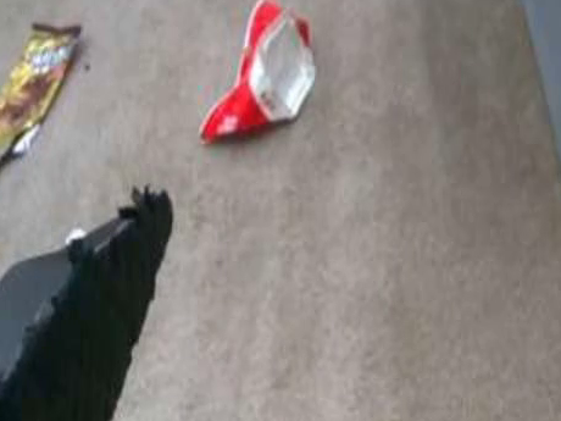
how far is it the spot at pixel (262, 316) to the spot at pixel (314, 391)
Give it in centimetres.

8.0 cm

the depth at the spot at pixel (314, 391) in centimetres?

50.4 cm

What's the camera depth reading for the spot at pixel (373, 398) in centimetres?

48.5 cm

What distance separates the spot at pixel (166, 398) from the camera in centimetres?

53.9 cm

